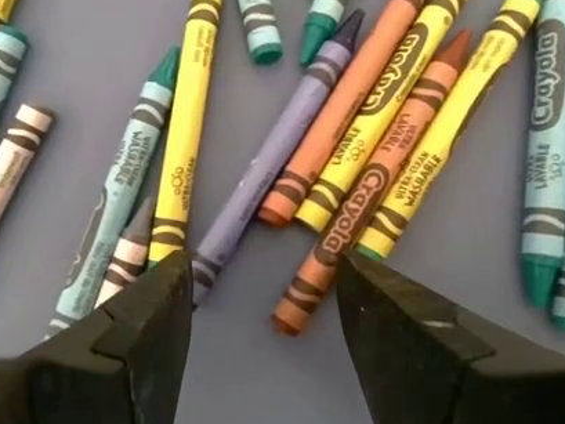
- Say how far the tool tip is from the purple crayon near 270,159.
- 29 mm.
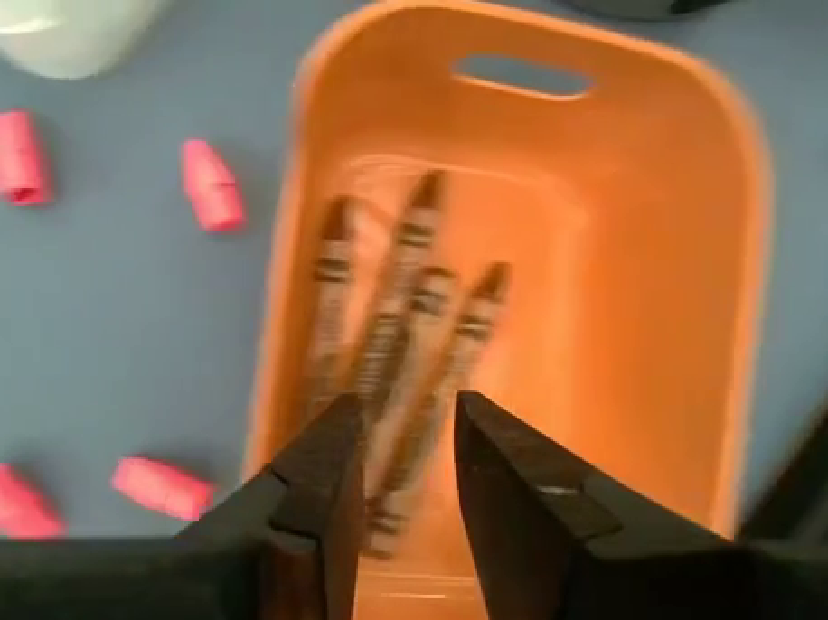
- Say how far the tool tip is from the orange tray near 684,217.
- 89 mm.
